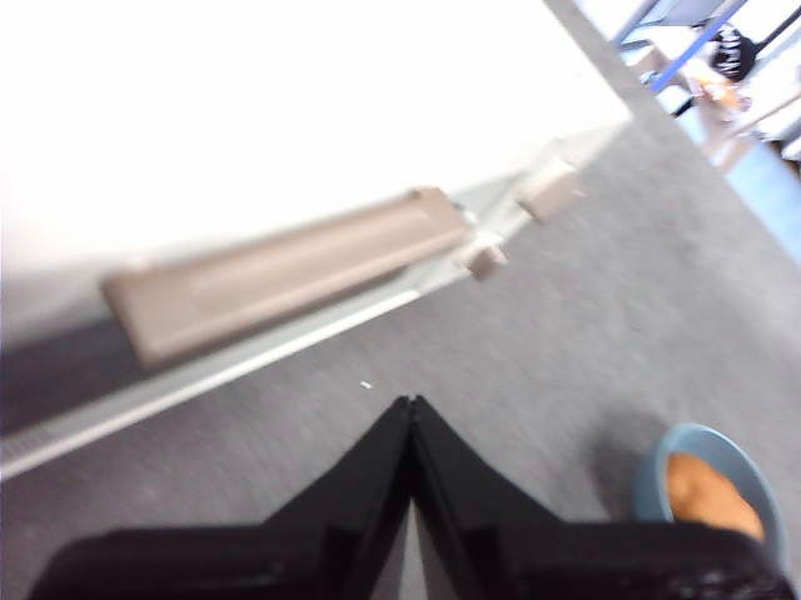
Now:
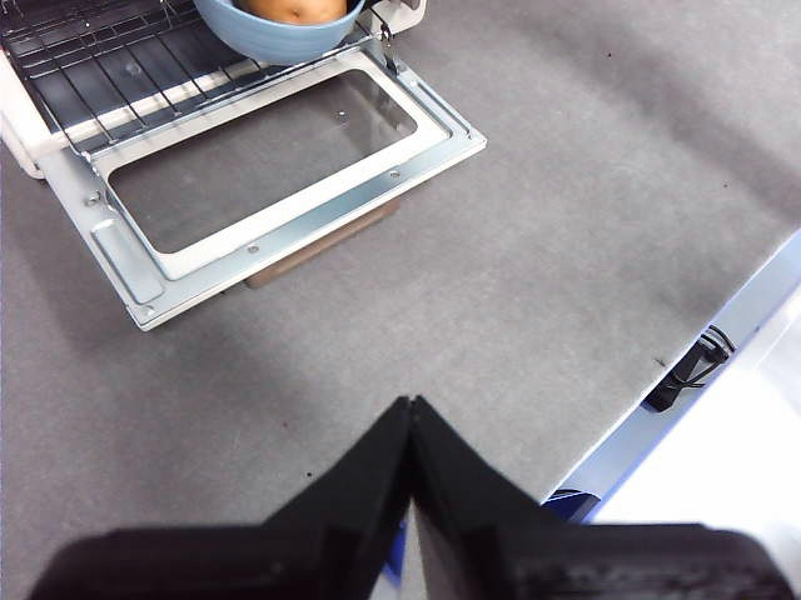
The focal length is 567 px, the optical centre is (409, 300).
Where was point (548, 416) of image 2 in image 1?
out of view
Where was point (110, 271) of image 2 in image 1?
out of view
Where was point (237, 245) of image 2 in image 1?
out of view
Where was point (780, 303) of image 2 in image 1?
out of view
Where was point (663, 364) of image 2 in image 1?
out of view
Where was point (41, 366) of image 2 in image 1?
out of view
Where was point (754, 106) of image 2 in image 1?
[756, 415]
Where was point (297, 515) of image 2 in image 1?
on the gripper
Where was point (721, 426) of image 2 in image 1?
out of view
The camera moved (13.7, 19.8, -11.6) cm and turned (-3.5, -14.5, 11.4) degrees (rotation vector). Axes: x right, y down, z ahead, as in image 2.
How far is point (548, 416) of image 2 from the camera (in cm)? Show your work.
In image 1: out of view, so can't triangulate
Depth by eye ≈ 40.1 cm
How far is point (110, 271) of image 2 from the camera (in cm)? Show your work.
In image 1: out of view, so can't triangulate
Depth by eye ≈ 36.1 cm
